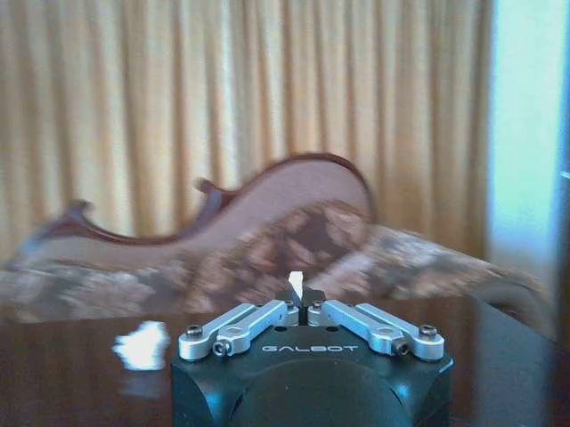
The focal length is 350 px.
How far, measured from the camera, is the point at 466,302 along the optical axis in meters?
0.496

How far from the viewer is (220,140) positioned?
6.923 feet

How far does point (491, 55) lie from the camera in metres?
2.239

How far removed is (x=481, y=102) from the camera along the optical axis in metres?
2.288

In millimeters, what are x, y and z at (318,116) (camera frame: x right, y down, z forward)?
(235, -629, 2207)

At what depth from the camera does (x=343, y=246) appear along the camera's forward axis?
1397 mm

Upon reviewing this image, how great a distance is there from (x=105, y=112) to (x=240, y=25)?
95.1 centimetres

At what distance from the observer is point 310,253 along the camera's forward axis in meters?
1.394

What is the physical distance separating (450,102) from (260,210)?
1571mm

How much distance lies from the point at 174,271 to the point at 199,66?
1287 mm

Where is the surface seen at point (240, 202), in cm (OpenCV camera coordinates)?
(-19.4, -6.5, 165.0)

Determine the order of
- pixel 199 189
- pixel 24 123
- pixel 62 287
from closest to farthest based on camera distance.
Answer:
pixel 62 287 → pixel 199 189 → pixel 24 123

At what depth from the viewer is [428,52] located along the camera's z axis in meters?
2.217

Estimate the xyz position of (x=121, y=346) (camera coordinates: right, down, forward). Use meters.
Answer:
(-0.180, 0.147, 0.390)

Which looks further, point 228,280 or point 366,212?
point 366,212

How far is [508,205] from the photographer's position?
1.788 m

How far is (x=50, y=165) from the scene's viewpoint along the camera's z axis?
204.3cm

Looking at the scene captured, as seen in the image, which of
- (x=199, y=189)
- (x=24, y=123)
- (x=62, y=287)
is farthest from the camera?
(x=24, y=123)

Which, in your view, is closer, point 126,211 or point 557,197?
point 557,197

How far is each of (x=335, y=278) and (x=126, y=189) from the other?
147.9 centimetres

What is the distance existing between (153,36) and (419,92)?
1674mm

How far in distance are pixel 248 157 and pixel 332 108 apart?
0.617m

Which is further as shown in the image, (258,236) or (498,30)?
(498,30)
